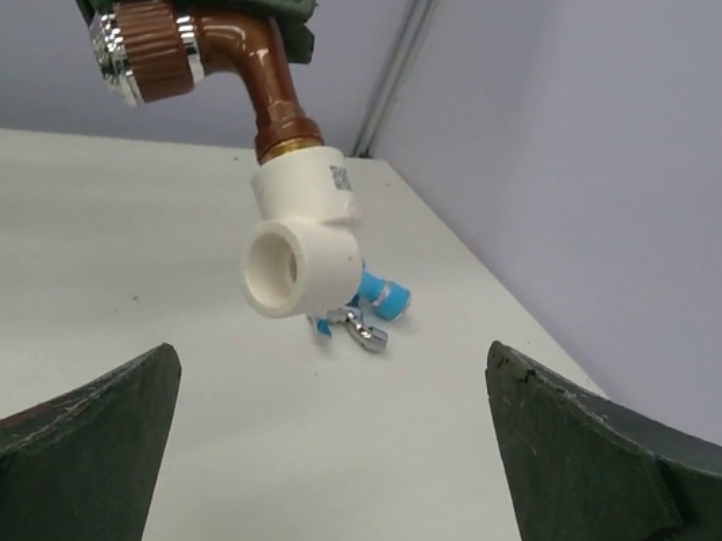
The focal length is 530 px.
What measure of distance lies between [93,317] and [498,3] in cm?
64.6

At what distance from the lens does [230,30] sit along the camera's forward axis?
8.06 inches

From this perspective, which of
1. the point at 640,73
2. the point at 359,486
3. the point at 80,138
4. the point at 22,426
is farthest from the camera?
the point at 80,138

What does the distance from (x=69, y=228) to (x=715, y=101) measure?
647mm

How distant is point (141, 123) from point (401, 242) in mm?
403

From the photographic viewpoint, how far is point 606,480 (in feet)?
0.271

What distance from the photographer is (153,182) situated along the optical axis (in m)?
0.619

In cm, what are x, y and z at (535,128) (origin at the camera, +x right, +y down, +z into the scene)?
(22.6, -18.3, 69.6)

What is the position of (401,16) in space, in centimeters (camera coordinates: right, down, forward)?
(6.3, -39.9, 84.4)

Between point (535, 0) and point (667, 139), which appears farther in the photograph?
point (535, 0)

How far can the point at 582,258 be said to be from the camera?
2.148ft

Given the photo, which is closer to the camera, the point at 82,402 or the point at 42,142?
the point at 82,402

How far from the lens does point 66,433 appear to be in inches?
3.36

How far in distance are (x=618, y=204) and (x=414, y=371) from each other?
311 millimetres

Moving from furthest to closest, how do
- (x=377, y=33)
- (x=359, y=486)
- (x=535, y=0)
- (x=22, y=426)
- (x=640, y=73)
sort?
(x=377, y=33) > (x=535, y=0) > (x=640, y=73) > (x=359, y=486) > (x=22, y=426)

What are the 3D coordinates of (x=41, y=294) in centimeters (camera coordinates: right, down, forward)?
(-26.8, 2.0, 43.2)

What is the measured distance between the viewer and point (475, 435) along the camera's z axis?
49.4 cm

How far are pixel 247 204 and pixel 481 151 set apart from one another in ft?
1.126

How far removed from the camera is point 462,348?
591 mm

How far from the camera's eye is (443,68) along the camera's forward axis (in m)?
0.816

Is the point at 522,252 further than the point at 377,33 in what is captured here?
No

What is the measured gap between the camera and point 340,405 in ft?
1.513

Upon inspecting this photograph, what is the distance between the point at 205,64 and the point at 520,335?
54.2cm
